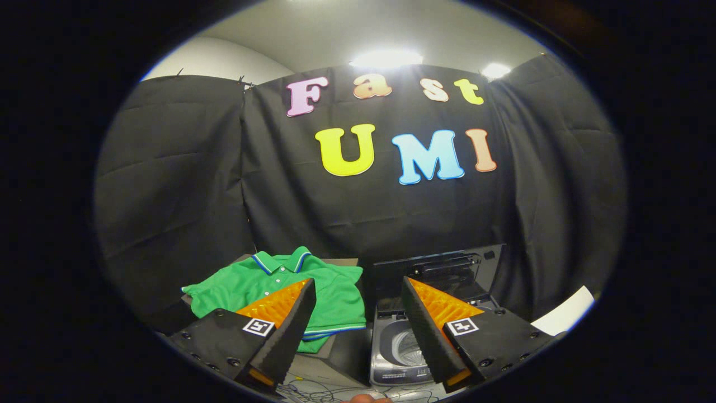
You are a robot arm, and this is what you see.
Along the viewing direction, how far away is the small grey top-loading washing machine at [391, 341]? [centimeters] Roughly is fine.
Roughly 42 cm from the viewpoint.
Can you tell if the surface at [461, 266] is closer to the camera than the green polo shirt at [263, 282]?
no
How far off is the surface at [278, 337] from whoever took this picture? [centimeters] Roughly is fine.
Somewhere near 6 cm.
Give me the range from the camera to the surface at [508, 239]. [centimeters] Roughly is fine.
89 cm, roughly.
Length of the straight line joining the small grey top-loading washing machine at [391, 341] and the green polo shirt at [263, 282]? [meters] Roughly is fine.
approx 0.43 m
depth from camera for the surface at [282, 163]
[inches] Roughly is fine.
Maybe 36 in.
